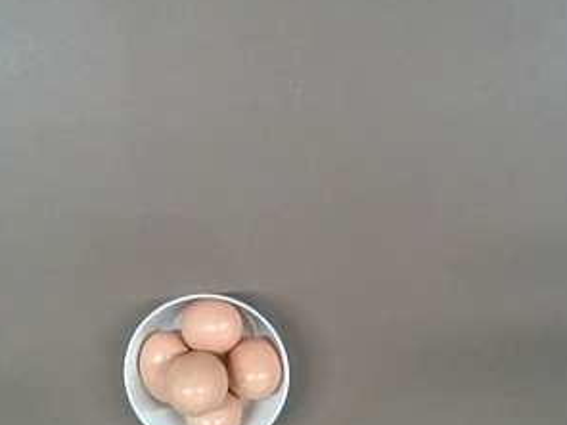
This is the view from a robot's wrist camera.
* **width across the brown egg near 255,370 (millimetres):** 37
* **the bowl near 163,422 camera depth (millimetres):** 542
